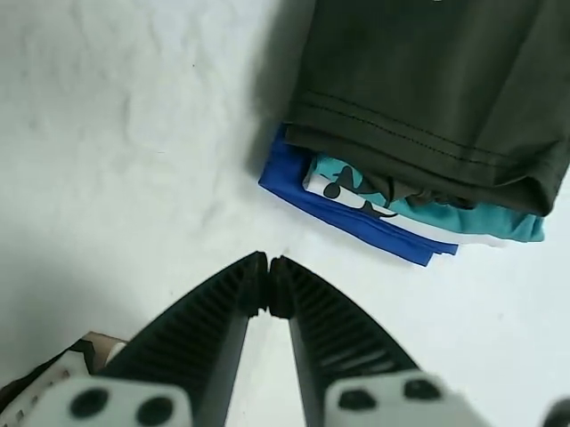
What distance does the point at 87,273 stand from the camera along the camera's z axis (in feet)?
0.776

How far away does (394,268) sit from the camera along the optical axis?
0.284 meters

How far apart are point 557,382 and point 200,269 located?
30.5 cm

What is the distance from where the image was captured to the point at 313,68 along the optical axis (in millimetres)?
209

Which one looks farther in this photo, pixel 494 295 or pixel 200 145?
pixel 494 295

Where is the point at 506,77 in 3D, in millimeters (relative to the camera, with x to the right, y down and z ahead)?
(104, -67, 198)

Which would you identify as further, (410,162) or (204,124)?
(204,124)

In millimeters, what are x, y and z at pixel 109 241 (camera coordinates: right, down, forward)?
(-109, 16, 238)

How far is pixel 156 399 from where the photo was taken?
0.072m

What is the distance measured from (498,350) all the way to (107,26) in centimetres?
34.8

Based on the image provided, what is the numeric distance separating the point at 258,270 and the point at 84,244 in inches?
6.08

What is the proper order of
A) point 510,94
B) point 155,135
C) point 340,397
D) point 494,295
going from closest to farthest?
point 340,397, point 510,94, point 155,135, point 494,295

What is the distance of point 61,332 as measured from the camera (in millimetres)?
236

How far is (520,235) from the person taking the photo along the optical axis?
226mm

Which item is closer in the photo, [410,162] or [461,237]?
[410,162]

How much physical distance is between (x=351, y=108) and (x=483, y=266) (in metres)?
0.177

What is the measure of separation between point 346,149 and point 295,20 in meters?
0.101

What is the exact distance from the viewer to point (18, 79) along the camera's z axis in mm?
218

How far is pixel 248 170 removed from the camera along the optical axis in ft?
0.827

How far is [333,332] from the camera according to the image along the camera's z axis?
0.098 meters

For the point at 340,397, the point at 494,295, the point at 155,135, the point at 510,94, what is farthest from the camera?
the point at 494,295

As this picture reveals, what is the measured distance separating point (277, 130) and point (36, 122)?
0.133 meters

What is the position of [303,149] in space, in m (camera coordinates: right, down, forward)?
(0.005, -0.038, 0.237)
